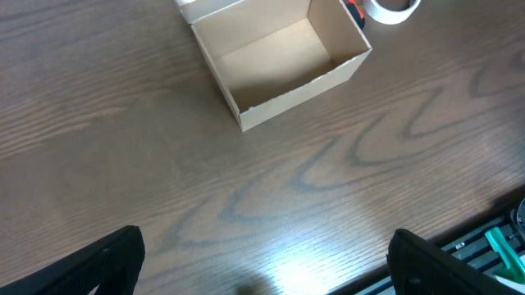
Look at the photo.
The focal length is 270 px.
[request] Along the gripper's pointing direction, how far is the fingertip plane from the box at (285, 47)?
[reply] Approx. 39.7 cm.
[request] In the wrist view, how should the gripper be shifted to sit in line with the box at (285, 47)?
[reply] Correction is 3.4 cm right and 2.7 cm up.
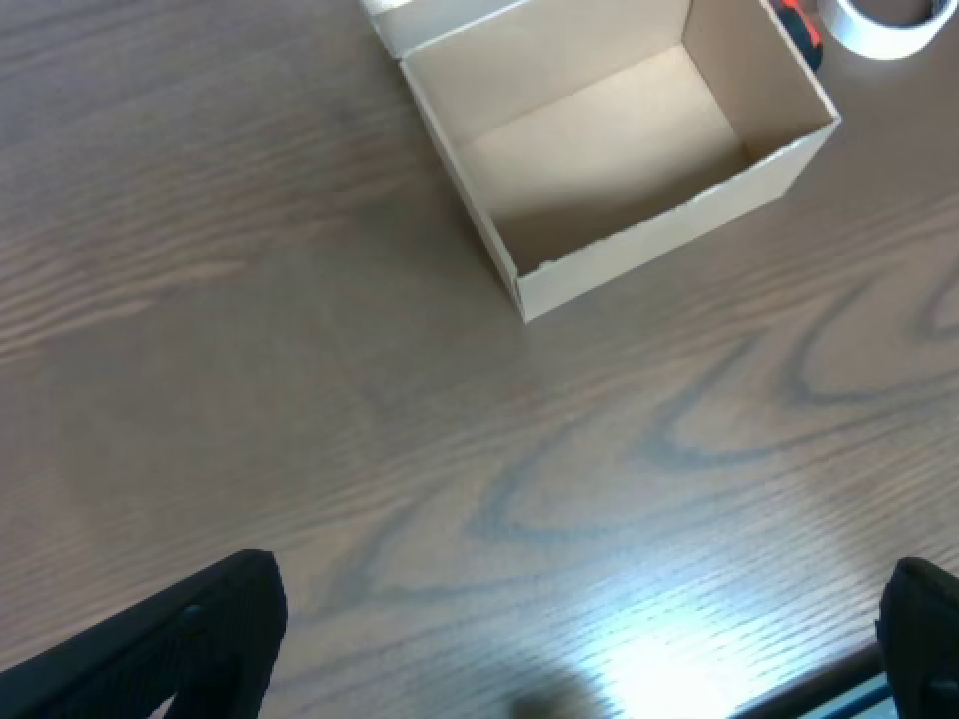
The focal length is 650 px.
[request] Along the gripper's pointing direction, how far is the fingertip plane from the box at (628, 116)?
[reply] Approx. 39.7 cm.
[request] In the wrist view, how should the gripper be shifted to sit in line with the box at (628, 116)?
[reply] Correction is 3.4 cm right and 2.7 cm up.
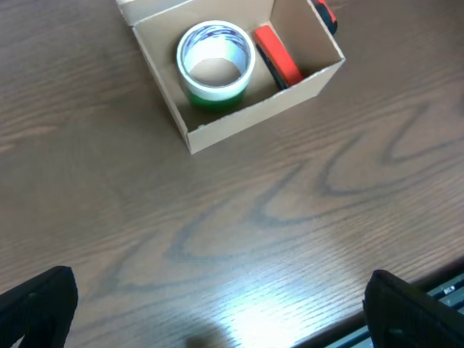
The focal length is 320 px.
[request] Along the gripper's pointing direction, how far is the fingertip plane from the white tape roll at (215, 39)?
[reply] Approx. 35.1 cm.
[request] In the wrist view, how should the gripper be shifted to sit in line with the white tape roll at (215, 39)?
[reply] Correction is 0.5 cm left and 5.2 cm up.
